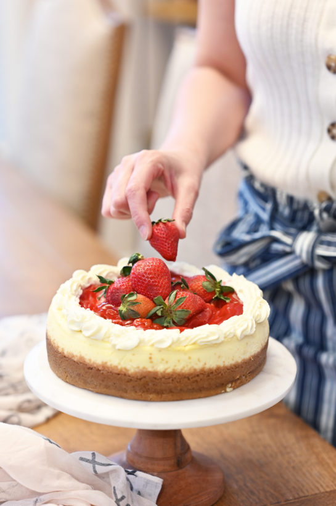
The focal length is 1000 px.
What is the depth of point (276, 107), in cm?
130.1
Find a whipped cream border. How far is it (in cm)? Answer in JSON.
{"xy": [156, 336], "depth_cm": 96.5}
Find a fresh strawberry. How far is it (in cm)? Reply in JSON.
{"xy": [177, 308], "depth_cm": 99.1}
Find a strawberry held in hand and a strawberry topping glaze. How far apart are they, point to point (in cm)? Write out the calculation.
Strawberry held in hand: at (165, 238), depth ~ 107.0 cm
Strawberry topping glaze: at (199, 319), depth ~ 101.2 cm
Difference across the image ~ 9.0 cm
Depth difference = 107.0 - 101.2 = 5.8 cm
Total distance = sqrt(difference across the image**2 + depth difference**2) = sqrt(9.0**2 + 5.8**2) = 10.7 cm
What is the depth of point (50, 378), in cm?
101.7
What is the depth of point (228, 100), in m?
1.39
